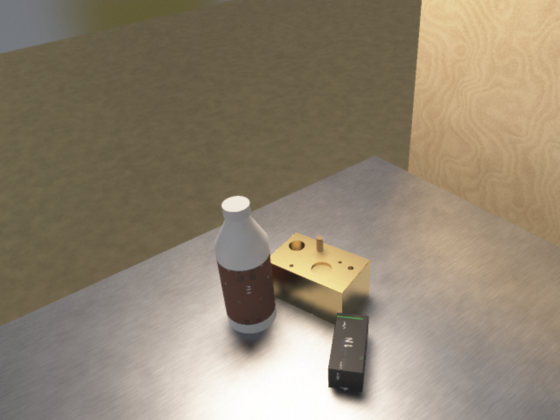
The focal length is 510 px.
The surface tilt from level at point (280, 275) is 90°.
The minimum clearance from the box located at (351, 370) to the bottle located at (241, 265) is 0.078 m.
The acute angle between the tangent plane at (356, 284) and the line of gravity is 1°.
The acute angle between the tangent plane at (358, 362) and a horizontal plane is 1°.
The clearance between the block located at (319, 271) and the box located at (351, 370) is 0.004 m.
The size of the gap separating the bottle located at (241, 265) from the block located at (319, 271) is 0.010 m.
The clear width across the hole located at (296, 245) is 0.021 m.
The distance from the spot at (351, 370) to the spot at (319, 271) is 0.134 m.
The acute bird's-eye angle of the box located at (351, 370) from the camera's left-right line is 78°.
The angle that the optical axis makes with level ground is 34°.
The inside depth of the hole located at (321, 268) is 0.005 m.
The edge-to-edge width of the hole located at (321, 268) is 0.025 m.
